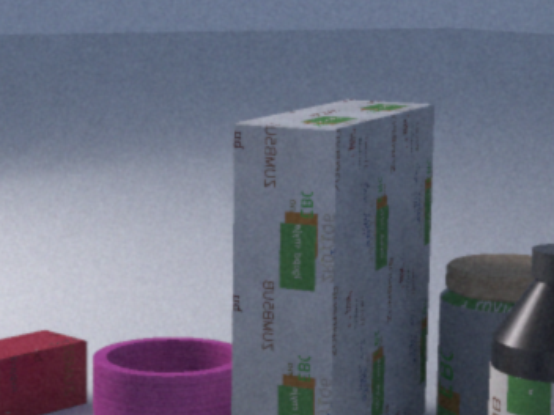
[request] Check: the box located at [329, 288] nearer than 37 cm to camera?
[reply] Nope.
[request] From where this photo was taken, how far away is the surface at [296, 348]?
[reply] 80.1 cm, roughly.
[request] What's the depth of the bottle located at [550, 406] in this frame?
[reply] Depth: 71.2 cm.
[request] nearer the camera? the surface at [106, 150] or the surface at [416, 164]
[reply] The surface at [416, 164] is closer to the camera.
